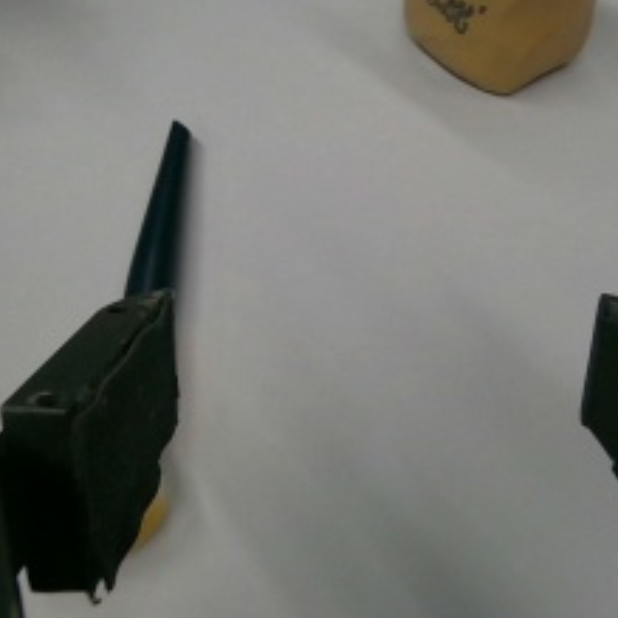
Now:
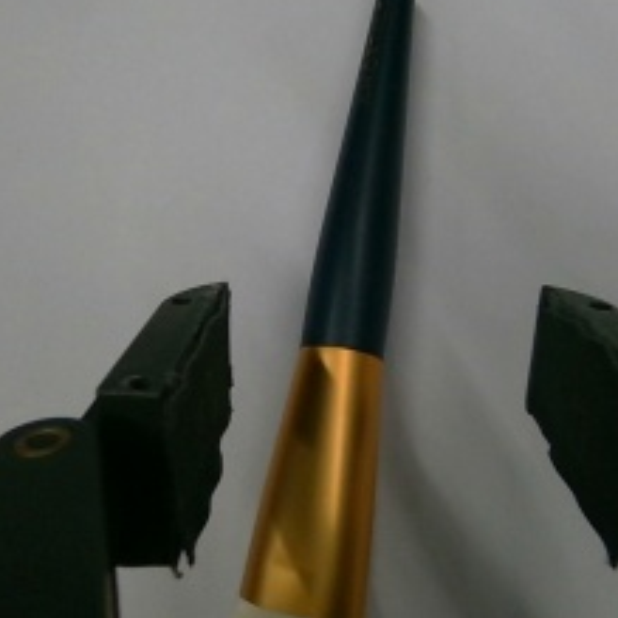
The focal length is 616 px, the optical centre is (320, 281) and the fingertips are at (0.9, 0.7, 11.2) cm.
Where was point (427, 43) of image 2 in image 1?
[205, 161]
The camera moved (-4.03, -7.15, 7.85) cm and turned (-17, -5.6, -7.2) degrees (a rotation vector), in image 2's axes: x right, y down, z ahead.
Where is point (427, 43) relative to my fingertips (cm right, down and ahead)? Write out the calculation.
In image 1: (205, 161)
Lens distortion: small
Without the rotation = (205, 161) rotated by (17, 5.6, 7.2) degrees = (287, -55)
Disparity in x = 287 - 427 = -140 px
Pixels from centre = 287 - 320 = -33 px
Depth = (focal length × move right - pixels from centre × move ahead) / disparity = (616 × (-4.03) - (-33) × 7.85) / (-140) = (-2482.48 - (-259.05)) / (-140) = -2223.43 / (-140) = 15.9 cm
Right of the camera = (x - centre x) × depth / focal length = (427 - 320) × 15.9 / 616 = 2.8 cm
Down from the camera = (y - centre y) × depth / focal length = (43 - 281) × 15.9 / 616 = -6.1 cm
From the fingertips = (right, down, depth) - fingertips = (2.8, -6.1, 15.9) - (0.9, 0.7, 11.2) = (1.9, -6.8, 4.7) cm
Would closing now pinch that exact spot? no
